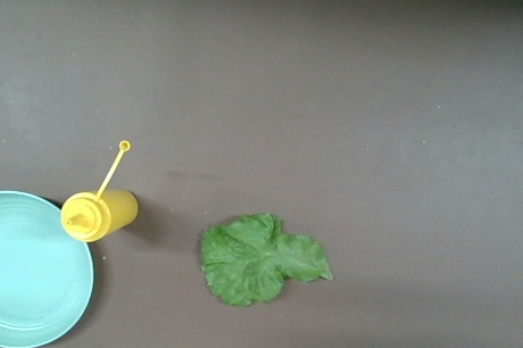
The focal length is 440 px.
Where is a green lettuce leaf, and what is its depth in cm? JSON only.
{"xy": [248, 255], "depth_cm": 55.6}
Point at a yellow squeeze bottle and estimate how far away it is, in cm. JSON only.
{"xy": [91, 215], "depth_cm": 40.2}
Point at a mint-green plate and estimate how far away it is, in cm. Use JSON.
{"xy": [10, 275], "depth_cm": 55.8}
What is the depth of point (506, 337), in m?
0.585
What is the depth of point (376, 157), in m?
0.551
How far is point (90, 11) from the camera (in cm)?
52.3
